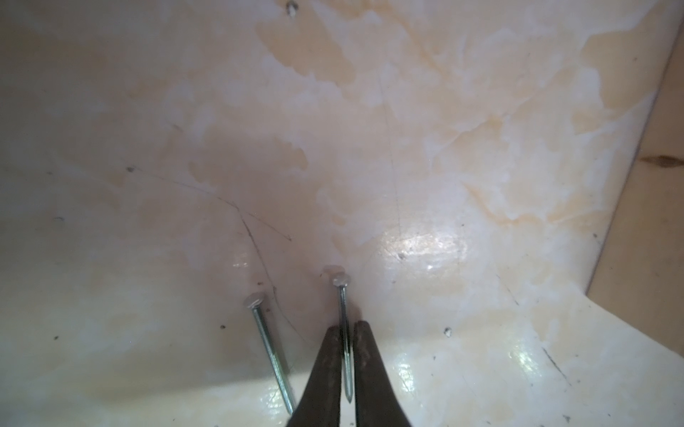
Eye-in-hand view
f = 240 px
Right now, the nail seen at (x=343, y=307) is 1.4cm from the gripper tips.
